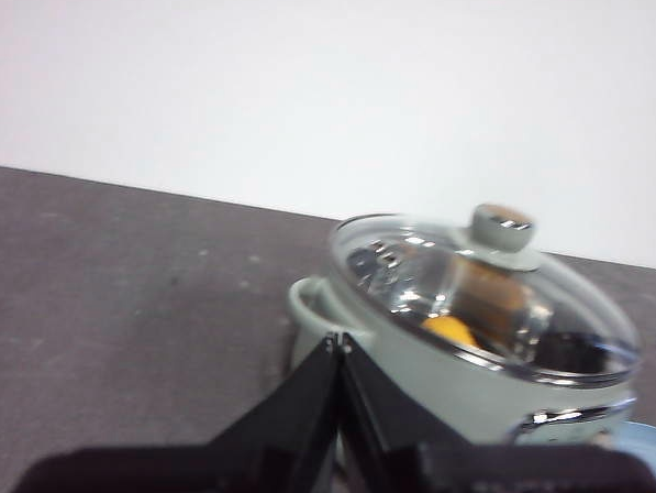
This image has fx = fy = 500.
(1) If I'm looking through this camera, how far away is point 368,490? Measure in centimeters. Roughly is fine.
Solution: I'd estimate 9 cm.
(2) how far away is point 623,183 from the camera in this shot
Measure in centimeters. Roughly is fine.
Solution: About 95 cm from the camera.
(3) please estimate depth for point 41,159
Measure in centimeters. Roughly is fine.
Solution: Estimated at 73 cm.
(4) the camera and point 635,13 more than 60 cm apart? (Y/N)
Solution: Y.
